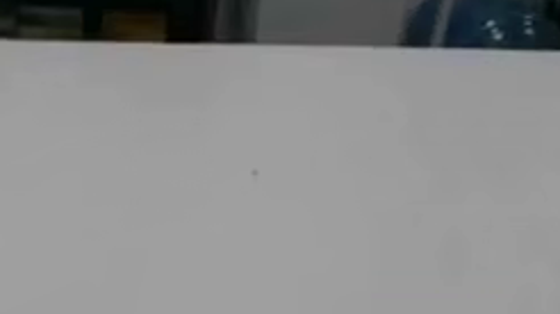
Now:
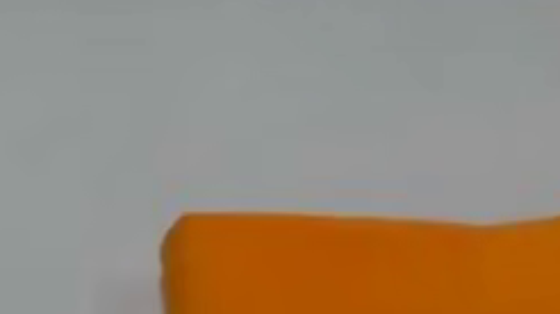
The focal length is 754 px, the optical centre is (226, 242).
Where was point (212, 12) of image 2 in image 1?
[164, 185]
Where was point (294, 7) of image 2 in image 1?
[289, 172]
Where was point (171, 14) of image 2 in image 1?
[101, 192]
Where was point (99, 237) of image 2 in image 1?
out of view
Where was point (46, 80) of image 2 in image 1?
out of view
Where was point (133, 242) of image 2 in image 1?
out of view
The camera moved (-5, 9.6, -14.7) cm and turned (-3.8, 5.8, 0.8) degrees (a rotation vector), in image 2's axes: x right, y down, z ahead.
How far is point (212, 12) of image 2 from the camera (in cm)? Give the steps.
Same point in image 1: (164, 185)
Lens distortion: small
Without the rotation = (164, 185) rotated by (3.8, -5.8, -0.8) degrees = (84, 135)
Parallax in x = 84 - 212 = -128 px
Pixels from centre = 84 - 226 = -142 px
Depth = (focal length * move right - pixels from centre * move ahead) / parallax = (754 * (-5) - (-142) * (-14.7)) / (-128) = (-3770 - 2087.4) / (-128) = -5857.4 / (-128) = 45.8 cm
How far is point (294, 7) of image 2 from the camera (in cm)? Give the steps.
Same point in image 1: (289, 172)
Lens distortion: small
Without the rotation = (289, 172) rotated by (3.8, -5.8, -0.8) degrees = (211, 121)
Parallax in y = 121 - 7 = 114 px
Pixels from centre = 121 - 242 = -121 px
Depth = (focal length * move down - pixels from centre * move ahead) / parallax = (754 * 9.6 - (-121) * (-14.7)) / 114 = (7238.4 - 1778.7) / 114 = 5459.7 / 114 = 47.9 cm
